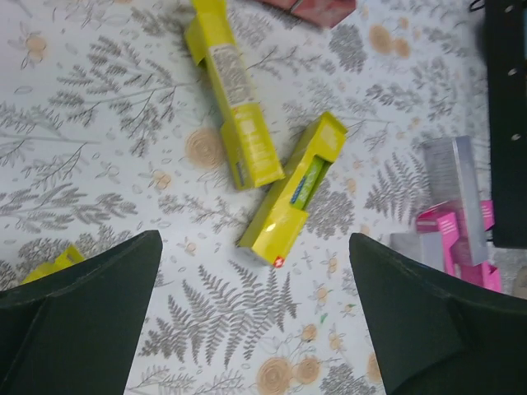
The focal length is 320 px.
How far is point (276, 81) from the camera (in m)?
0.35
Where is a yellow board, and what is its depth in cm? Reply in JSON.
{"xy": [70, 257], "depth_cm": 24.2}
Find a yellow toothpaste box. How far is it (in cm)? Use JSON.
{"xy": [273, 230], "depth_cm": 29.5}
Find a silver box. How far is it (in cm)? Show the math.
Position in the image: (449, 158)
Edges: (446, 138), (465, 264)
Size in the image = sqrt((465 - 446)^2 + (264 - 138)^2) = 127 px
Physical size: about 16.6 cm
Distance = focal length * physical size / size in the image = 320 * 16.6 / 127 = 41.8 cm
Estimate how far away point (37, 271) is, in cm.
22.1
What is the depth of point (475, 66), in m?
0.51
